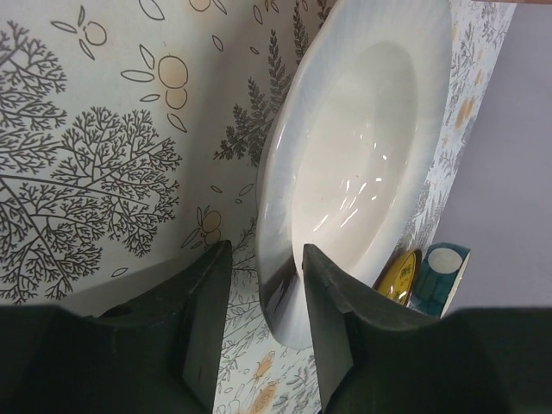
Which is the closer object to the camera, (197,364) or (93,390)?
(93,390)

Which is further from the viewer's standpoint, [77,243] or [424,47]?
[424,47]

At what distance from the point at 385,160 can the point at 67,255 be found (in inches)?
7.26

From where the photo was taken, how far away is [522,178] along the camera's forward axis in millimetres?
527

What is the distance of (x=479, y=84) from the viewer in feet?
1.489

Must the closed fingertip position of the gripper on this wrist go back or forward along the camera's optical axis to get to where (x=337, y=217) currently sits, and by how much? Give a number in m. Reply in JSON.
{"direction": "forward", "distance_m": 0.059}

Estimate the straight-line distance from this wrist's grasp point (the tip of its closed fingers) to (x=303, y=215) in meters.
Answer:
0.037

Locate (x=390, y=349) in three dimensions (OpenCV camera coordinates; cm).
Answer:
(1.7, 2.0, 4.8)

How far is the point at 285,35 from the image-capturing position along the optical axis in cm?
13.6

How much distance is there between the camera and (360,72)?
0.158 metres

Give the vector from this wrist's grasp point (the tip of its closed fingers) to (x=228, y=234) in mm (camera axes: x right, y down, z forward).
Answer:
(-17, -7, 2)

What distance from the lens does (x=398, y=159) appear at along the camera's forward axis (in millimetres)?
217

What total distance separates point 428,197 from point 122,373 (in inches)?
17.93

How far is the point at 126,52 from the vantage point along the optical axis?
0.299ft

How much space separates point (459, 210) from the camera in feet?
1.928

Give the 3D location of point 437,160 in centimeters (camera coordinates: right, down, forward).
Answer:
(20.6, -6.0, 41.1)

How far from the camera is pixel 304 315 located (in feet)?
0.519

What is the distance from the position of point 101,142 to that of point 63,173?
0.043ft

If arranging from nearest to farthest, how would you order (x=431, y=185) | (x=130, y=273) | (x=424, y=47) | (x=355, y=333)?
(x=355, y=333), (x=130, y=273), (x=424, y=47), (x=431, y=185)

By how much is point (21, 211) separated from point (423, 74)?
7.42 inches

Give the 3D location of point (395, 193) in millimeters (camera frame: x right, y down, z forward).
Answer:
(84, -11, 225)

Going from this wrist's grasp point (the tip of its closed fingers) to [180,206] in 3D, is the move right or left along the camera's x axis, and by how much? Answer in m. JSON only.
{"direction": "left", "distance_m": 0.031}

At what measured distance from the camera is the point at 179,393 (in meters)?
0.071

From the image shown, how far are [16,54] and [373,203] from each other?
196mm

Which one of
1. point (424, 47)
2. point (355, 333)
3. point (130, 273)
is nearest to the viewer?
point (355, 333)

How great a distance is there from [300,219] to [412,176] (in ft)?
0.326
